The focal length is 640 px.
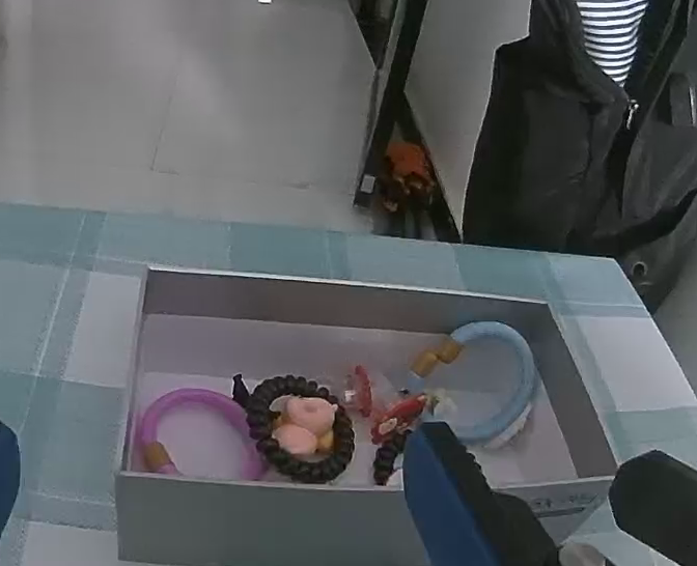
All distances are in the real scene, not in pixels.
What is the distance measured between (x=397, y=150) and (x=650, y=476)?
113.0cm

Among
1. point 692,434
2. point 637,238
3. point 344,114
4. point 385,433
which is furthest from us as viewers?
point 344,114

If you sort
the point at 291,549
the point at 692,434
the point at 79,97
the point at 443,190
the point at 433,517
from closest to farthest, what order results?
the point at 433,517 → the point at 291,549 → the point at 692,434 → the point at 443,190 → the point at 79,97

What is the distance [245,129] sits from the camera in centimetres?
131.9

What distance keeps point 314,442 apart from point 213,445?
4.3cm

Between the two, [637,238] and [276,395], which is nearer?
[276,395]

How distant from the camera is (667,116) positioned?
43.5 centimetres

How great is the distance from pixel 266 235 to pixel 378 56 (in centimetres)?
157.5

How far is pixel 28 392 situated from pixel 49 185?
89.4 cm

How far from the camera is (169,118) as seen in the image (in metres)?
1.291

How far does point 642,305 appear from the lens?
0.415 m

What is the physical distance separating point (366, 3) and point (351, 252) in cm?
192.1

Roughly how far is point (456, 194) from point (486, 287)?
744mm

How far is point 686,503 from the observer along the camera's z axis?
112 millimetres

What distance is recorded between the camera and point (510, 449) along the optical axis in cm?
29.1

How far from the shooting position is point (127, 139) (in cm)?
119.2

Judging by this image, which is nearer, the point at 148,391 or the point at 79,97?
the point at 148,391

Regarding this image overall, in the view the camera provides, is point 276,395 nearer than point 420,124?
Yes

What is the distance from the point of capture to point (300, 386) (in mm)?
274

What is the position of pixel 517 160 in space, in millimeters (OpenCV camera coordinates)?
(147, -102, 529)

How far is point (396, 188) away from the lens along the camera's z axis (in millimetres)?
1143

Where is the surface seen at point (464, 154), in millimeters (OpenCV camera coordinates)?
(208, -220, 1097)

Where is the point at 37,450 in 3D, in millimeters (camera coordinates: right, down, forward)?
(-123, 70, 231)
